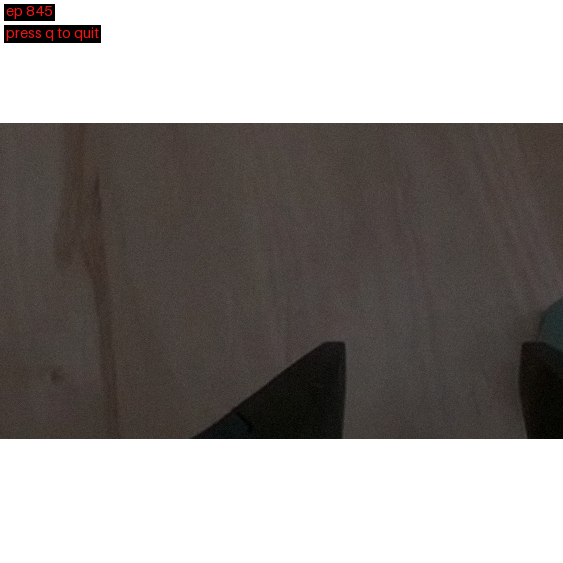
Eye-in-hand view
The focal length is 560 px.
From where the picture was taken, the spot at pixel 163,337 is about 6.6 inches away.
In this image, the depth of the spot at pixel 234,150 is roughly 7.2 inches.
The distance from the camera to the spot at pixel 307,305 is 6.6 inches.
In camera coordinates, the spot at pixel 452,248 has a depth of 6.8 inches.
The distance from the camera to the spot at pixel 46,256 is 6.9 inches.
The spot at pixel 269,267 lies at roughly 6.8 inches from the camera.
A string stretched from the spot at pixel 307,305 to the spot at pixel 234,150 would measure 2.2 inches.
